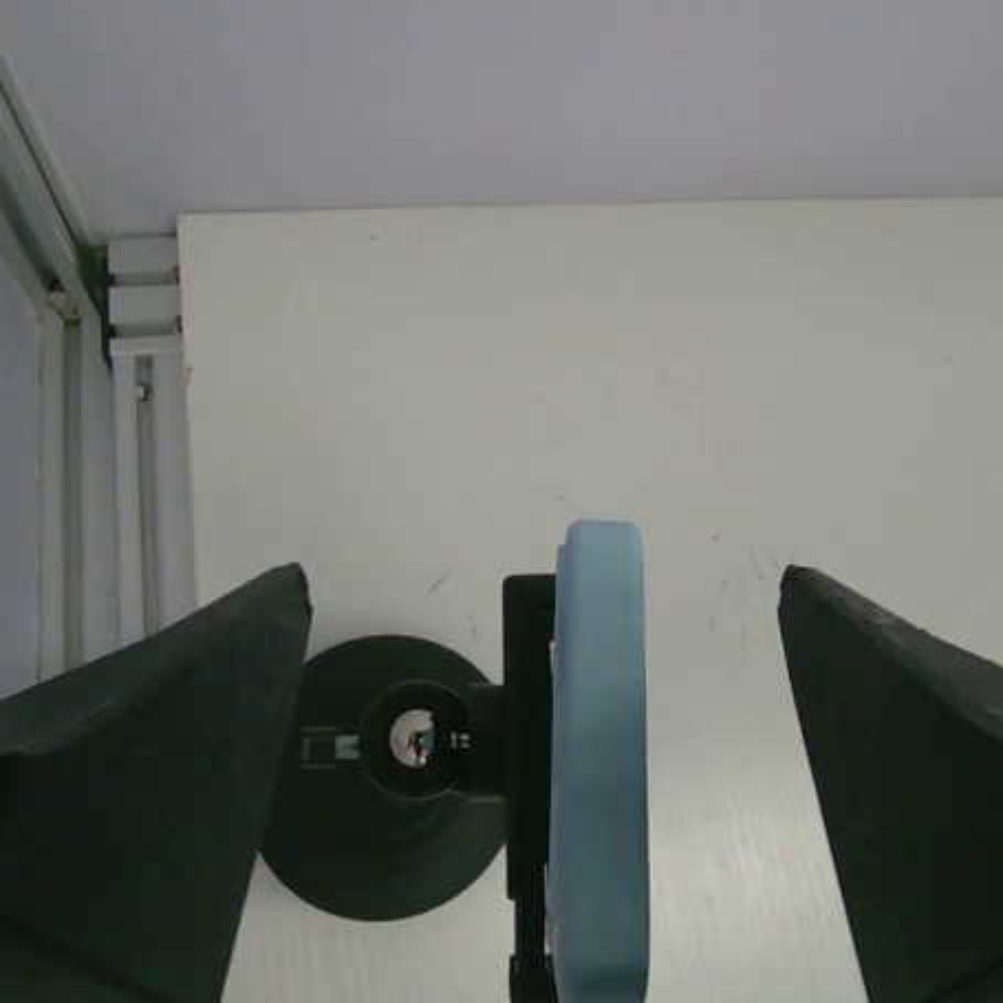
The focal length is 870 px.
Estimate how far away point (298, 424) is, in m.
0.413
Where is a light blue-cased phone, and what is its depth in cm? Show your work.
Position in the image: (598, 860)
Edges: (554, 761), (644, 761)
Span in the image = 644 - 554 = 90 px
Physical span ~ 1.3 cm
Depth = focal length * physical span / span in the image = 870 * 1.3 / 90 = 12.6 cm
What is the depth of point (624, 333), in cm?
46.9
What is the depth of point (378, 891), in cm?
33.6
